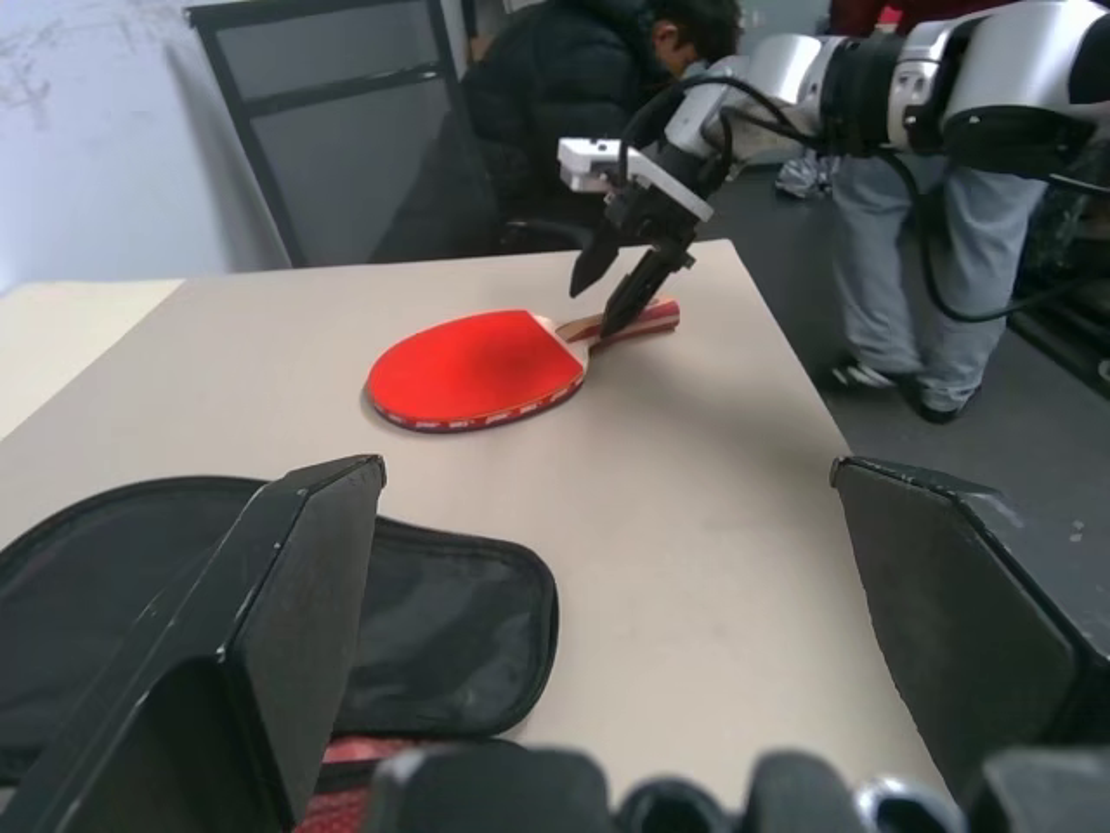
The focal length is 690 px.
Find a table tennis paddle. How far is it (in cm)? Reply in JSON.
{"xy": [491, 368], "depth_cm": 49.1}
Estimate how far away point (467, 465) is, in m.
0.414
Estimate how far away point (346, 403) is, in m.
0.482
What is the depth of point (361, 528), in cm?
9.4
